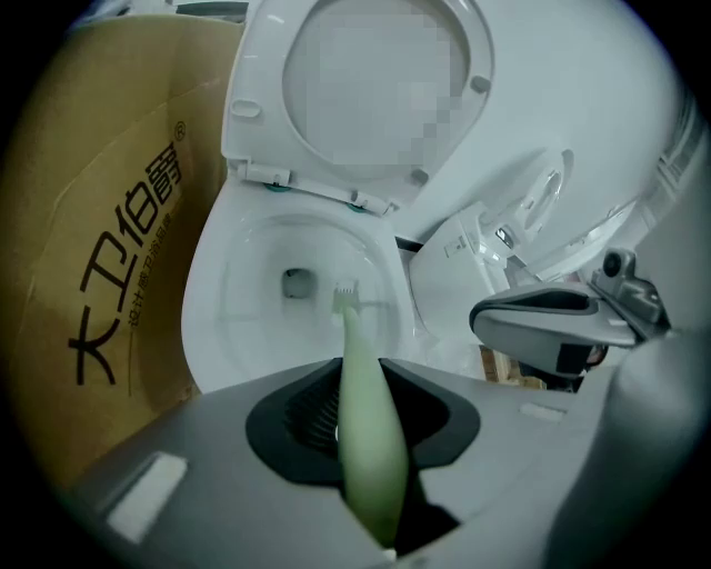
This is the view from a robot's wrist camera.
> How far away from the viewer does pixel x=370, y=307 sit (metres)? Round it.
Roughly 0.35 m.
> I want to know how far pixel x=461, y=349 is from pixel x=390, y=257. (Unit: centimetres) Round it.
It's about 93 cm.
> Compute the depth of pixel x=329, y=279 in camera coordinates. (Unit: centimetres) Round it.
Its depth is about 42 cm.
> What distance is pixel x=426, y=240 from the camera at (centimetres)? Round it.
Maybe 93 cm.
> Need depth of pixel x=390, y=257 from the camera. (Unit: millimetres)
I'd estimate 337 mm.
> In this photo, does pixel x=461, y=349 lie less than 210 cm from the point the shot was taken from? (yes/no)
Yes.
